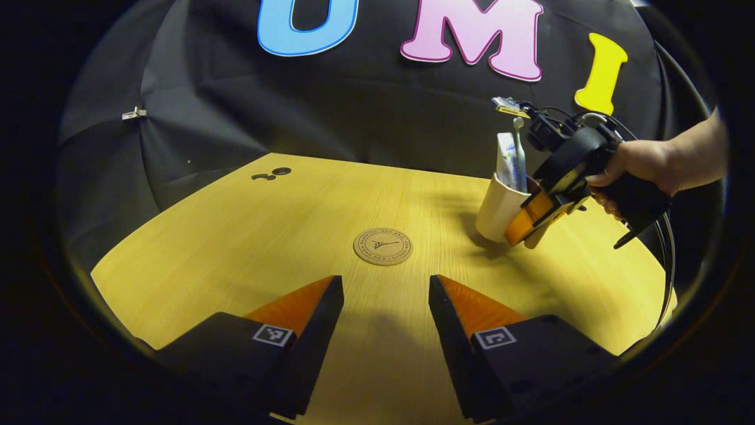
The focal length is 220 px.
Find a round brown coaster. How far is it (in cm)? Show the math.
Pixel: (383, 246)
Edges: (353, 247), (412, 247)
Size in pixels = 412 - 353 = 59 px
True size ≈ 8.5 cm
Distance = focal length · true size / size in pixels = 220 · 8.5 / 59 = 31.7 cm
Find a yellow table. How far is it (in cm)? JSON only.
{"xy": [236, 238], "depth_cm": 28.1}
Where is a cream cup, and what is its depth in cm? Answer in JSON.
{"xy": [495, 211], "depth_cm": 28.9}
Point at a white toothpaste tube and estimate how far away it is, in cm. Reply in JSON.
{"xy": [505, 161], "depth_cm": 27.9}
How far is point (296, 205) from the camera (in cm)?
39.5
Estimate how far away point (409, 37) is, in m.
0.420
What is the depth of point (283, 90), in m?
0.514
